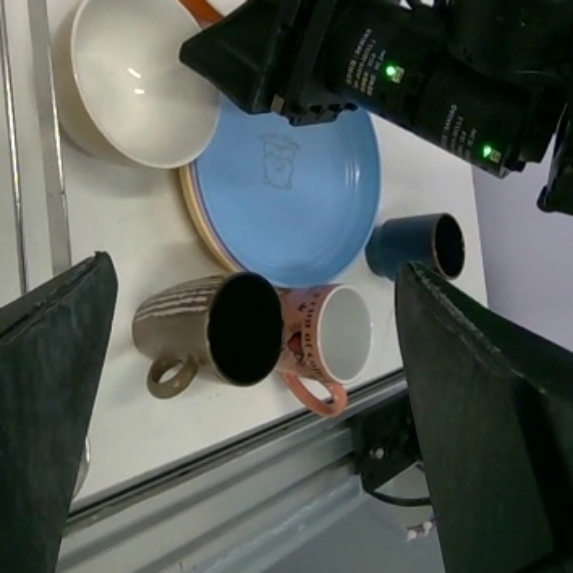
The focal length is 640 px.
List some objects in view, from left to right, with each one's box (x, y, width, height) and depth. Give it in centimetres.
1. brown striped mug: [133, 272, 152, 126]; 40.8 cm
2. beige plate: [178, 165, 65, 107]; 44.0 cm
3. blue plate: [193, 99, 187, 187]; 52.1 cm
4. pink mug: [277, 285, 97, 131]; 47.0 cm
5. dark blue cup: [366, 214, 100, 66]; 60.3 cm

